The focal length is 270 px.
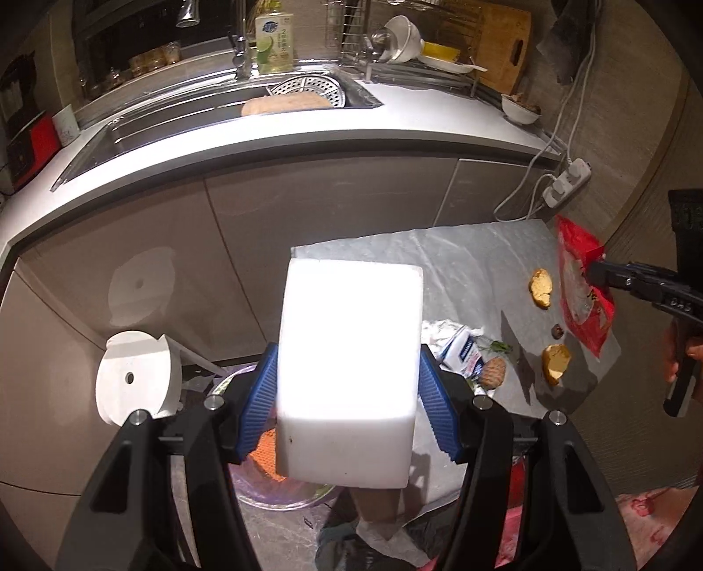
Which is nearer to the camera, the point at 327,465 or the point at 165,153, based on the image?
the point at 327,465

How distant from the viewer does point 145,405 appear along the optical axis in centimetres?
47.4

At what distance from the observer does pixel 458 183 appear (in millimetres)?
490

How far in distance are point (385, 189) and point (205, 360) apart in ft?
2.621

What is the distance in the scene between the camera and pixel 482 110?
0.527 meters

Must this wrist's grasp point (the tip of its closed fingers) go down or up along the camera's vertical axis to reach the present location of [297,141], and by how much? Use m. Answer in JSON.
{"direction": "up", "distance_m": 0.240}

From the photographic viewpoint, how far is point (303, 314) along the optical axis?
11.2 centimetres

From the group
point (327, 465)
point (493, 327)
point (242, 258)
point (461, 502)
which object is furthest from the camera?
point (242, 258)

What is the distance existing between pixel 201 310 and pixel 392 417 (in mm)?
645

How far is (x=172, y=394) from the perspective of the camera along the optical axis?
52.7cm

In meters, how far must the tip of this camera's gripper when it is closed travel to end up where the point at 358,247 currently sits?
0.301

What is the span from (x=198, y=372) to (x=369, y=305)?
107.7 centimetres

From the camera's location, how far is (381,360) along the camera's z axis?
0.104 m

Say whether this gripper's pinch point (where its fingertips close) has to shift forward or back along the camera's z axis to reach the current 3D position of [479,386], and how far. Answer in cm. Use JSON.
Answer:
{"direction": "forward", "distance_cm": 16.4}

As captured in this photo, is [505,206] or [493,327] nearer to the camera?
[493,327]

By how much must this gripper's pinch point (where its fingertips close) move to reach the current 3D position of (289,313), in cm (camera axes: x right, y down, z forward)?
(-2.4, -2.3, -1.8)

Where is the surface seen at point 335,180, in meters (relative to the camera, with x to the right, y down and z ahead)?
(-0.019, -0.174, 0.423)

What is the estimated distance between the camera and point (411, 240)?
0.433 metres

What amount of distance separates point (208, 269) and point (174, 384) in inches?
12.54

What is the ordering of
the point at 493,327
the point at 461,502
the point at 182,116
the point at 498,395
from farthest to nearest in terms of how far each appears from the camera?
the point at 182,116 → the point at 493,327 → the point at 498,395 → the point at 461,502

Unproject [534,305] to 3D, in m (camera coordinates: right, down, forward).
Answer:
(0.317, 0.032, 0.378)

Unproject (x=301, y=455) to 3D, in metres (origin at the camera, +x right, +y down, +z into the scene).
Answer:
(-0.019, 0.069, 0.094)

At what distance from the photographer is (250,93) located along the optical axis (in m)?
0.598

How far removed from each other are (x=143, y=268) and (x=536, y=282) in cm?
75.4

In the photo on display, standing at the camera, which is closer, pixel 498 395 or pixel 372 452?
pixel 372 452

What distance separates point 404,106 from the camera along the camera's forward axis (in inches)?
17.40

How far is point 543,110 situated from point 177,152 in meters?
0.833
